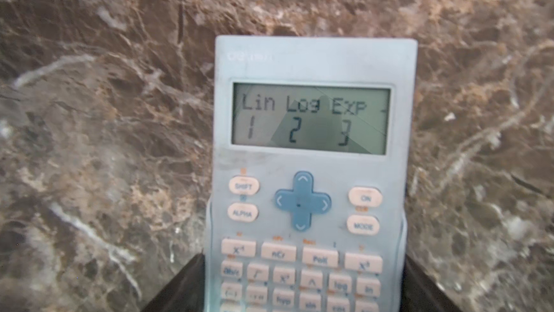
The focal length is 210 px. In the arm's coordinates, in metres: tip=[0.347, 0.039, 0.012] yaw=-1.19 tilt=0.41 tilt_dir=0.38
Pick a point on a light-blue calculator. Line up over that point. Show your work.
Light-blue calculator: pixel (307, 217)
Going straight down, the gripper lands at: (296, 267)
Error right in the image ≈ 0.004 m
Error up in the image ≈ 0.026 m
Image right, in the arm's axes = (cos(yaw), sin(yaw)) = (cos(-1.19), sin(-1.19)) = (0.372, -0.928)
Image up, in the arm's axes = (-sin(yaw), cos(yaw)) = (0.928, 0.372)
Move = error right × image right + error up × image up = 0.004 × (0.372, -0.928) + 0.026 × (0.928, 0.372) = (0.026, 0.006) m
Target = tip + move = (0.347, 0.039) + (0.026, 0.006) = (0.373, 0.045) m
Length of the move = √(0.026² + 0.006²) = 0.027 m
Already lined up (within 0.02 m)? 0.027 ≥ 0.02, so no
